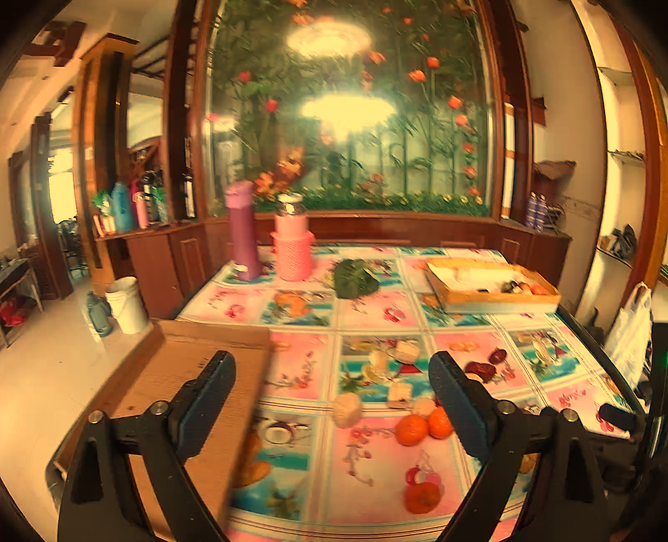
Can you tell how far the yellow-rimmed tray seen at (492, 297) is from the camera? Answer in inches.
15.6
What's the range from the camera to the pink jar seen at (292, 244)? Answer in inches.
20.7
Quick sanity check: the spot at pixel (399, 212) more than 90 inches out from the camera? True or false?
false
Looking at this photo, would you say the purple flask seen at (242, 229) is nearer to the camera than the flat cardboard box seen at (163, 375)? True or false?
false
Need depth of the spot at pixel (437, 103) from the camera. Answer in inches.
44.0
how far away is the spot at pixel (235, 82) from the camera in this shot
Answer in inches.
42.8
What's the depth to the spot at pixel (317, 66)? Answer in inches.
41.2
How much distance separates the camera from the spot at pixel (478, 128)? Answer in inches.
45.4
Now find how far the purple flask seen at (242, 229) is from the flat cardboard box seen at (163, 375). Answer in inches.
13.6
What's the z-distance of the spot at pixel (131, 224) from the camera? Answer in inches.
52.3
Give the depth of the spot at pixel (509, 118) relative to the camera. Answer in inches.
43.3
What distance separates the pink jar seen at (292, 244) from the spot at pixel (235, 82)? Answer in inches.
51.8
